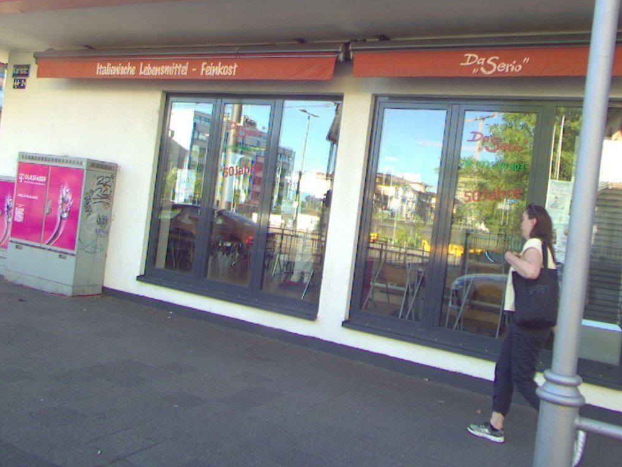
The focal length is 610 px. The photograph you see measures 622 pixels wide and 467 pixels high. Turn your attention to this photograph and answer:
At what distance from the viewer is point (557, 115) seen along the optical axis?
5562 mm

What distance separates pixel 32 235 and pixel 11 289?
739 millimetres

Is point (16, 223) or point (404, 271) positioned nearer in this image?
point (404, 271)

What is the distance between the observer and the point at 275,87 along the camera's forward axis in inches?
278

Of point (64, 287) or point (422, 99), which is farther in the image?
point (64, 287)

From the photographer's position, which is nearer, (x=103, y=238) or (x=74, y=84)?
(x=103, y=238)

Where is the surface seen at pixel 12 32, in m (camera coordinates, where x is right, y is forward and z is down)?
(-4.09, 8.36, -2.64)

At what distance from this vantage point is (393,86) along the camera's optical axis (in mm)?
6283

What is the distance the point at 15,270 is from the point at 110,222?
58.3 inches

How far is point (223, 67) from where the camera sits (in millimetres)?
6940

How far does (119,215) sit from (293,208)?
9122 millimetres

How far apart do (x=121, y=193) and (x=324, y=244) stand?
278cm

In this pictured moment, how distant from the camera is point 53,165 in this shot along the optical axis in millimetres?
8120

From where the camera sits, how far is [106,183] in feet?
26.7

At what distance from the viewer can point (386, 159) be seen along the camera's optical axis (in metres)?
6.88

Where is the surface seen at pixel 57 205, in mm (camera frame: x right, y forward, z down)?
(-3327, 8068, -349)

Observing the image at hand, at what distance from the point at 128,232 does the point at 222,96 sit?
2.16 m

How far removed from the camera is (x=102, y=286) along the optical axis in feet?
27.1

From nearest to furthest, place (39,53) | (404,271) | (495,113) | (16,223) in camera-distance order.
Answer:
(495,113), (404,271), (16,223), (39,53)

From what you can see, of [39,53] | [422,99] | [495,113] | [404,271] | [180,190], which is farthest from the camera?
[39,53]

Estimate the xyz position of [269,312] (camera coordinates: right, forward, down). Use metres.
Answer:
(-0.47, 6.87, 0.84)

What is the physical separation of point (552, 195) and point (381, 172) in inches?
72.1

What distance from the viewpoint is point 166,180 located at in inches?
311
